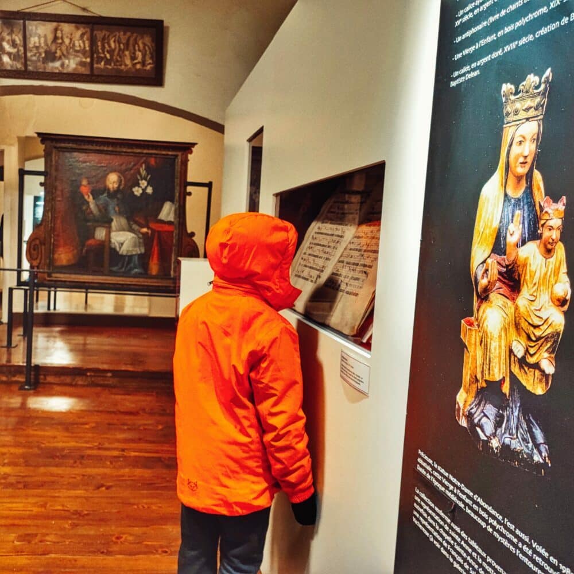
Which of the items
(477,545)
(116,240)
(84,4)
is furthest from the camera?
(116,240)

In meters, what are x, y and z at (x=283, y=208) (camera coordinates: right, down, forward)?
(-0.01, -0.34, 2.48)

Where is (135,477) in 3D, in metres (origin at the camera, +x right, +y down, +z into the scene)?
(-0.89, 1.12, 3.39)

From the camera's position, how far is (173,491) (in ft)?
10.7

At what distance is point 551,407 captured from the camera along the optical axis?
2.29ft

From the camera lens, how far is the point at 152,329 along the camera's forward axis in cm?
768

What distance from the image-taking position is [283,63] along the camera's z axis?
2428 mm

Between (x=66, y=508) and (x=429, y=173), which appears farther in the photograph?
(x=66, y=508)

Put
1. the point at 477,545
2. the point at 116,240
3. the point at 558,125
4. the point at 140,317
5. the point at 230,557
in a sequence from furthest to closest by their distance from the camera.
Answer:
1. the point at 140,317
2. the point at 116,240
3. the point at 230,557
4. the point at 477,545
5. the point at 558,125

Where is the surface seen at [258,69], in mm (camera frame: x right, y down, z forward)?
(-154, -1156, 3059)

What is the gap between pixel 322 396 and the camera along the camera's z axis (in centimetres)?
177

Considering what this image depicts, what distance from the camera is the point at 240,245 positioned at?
165cm

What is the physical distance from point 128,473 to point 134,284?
2.53 meters

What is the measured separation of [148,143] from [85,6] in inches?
50.4

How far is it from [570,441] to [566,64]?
45 cm

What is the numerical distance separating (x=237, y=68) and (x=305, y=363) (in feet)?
11.8

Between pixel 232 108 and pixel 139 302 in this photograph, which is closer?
pixel 232 108

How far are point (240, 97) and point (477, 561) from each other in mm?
3518

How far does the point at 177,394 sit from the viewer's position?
183 cm

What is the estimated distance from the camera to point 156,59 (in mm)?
4746

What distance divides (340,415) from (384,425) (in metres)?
0.32

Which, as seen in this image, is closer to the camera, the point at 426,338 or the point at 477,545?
the point at 477,545

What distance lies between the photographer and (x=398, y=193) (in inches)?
47.8
